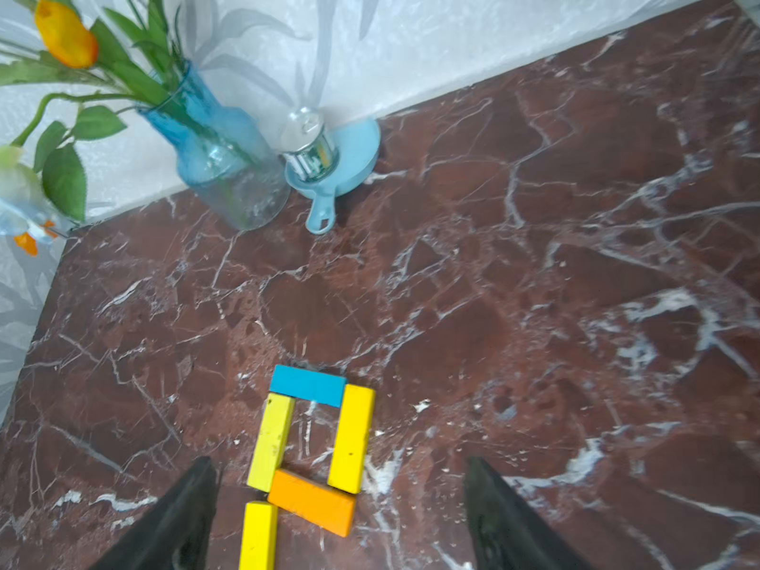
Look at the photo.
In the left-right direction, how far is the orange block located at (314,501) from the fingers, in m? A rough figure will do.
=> That's 0.02 metres left.
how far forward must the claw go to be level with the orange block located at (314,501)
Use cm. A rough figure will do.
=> Something like 13 centimetres.
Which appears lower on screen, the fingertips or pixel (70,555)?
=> In the frame, pixel (70,555) appears lower than the fingertips.
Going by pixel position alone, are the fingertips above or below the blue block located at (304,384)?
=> The fingertips appear below the blue block located at (304,384) in the photo.
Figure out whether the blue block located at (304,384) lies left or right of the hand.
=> Going by the photo, left.
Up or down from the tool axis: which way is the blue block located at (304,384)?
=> Shift down.
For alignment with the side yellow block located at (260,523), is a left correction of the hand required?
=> Yep.
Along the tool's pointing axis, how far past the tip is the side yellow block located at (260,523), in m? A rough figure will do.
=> 0.13 metres in the pointing direction.
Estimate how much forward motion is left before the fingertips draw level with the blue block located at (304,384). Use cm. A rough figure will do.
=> Approx. 21 centimetres.
